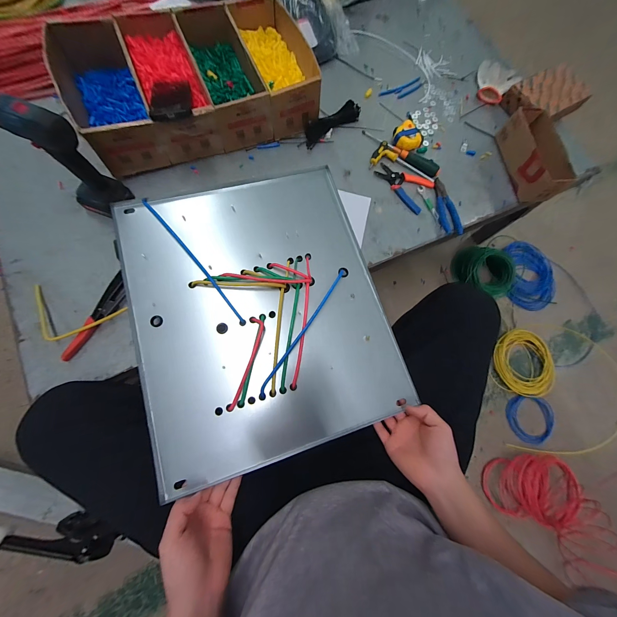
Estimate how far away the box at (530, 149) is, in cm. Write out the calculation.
Edges: (516, 110), (550, 198)
Physical size ≈ 24.4 cm
Size in the image = √((550 − 516)² + (198 − 110)²) = 94 px
Focal length ≈ 260 px
Depth = focal length × physical size / size in the image = 260 × 24.4 / 94 = 67.5 cm
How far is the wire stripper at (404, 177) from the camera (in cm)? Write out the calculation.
Edges: (382, 163), (431, 188)
Physical size ≈ 14.1 cm
Size in the image = √((431 − 382)² + (188 − 163)²) = 55 px
Depth = focal length × physical size / size in the image = 260 × 14.1 / 55 = 66.7 cm
